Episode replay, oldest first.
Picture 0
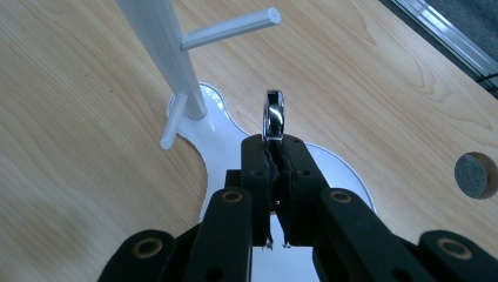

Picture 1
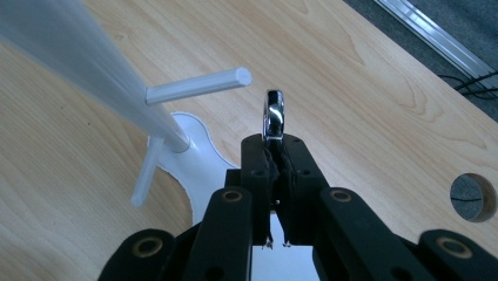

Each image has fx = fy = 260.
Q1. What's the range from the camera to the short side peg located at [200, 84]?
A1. 9.9 centimeters.

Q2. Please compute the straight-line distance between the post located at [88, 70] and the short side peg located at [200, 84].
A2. 3.7 centimeters.

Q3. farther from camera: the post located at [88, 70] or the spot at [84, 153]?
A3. The spot at [84, 153].

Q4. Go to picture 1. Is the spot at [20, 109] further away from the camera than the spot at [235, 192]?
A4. Yes.

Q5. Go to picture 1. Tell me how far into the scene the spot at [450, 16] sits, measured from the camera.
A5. 97.8 centimeters.

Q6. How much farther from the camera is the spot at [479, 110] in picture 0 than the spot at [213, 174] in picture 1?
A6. 4.0 centimeters.

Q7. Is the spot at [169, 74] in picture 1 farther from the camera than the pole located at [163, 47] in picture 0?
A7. Yes.

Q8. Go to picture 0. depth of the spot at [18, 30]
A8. 26.9 centimeters.

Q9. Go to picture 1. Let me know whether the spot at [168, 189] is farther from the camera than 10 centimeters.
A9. Yes.

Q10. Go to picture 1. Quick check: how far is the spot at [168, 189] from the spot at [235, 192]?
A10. 18.6 centimeters.

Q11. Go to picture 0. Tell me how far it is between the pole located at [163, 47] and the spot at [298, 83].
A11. 17.9 centimeters.

